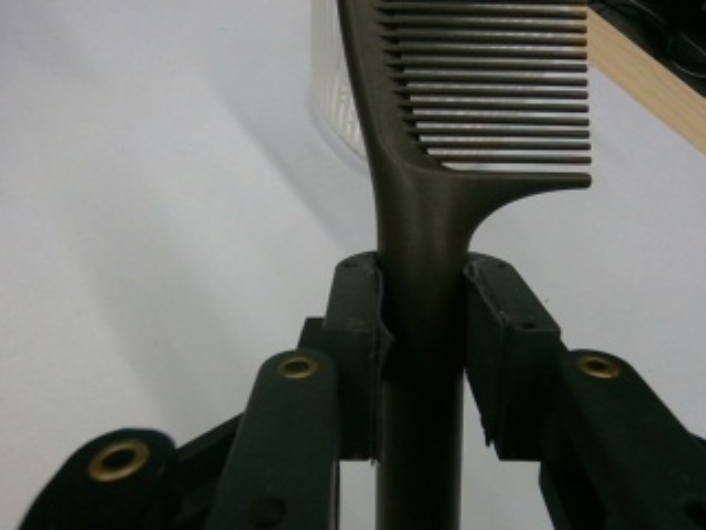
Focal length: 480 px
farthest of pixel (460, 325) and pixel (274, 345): Pixel (274, 345).
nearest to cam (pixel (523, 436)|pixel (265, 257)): Pixel (523, 436).
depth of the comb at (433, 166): 8.9 cm.
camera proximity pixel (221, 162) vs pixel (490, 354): Pixel (490, 354).
